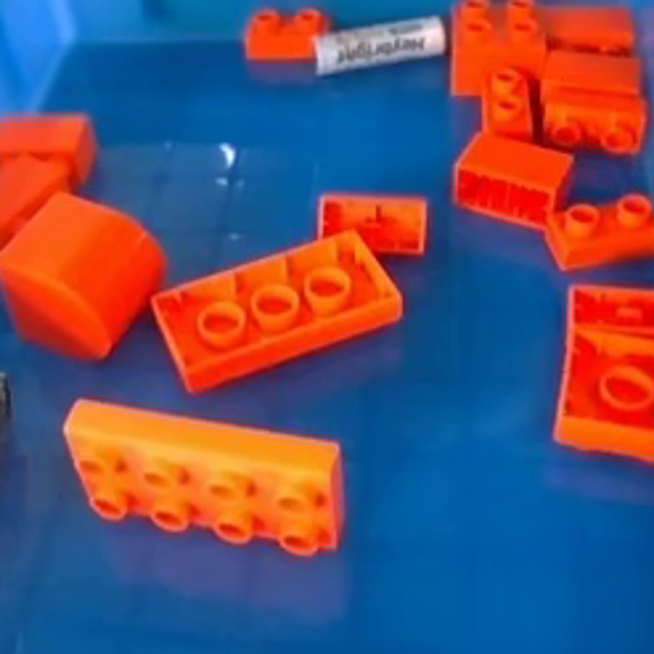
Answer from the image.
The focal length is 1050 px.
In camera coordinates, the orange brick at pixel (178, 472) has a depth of 22.5 cm.
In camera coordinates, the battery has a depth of 34.4 cm.
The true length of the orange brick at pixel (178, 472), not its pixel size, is 5.9 cm.
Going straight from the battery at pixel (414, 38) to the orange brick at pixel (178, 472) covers 18.7 cm.
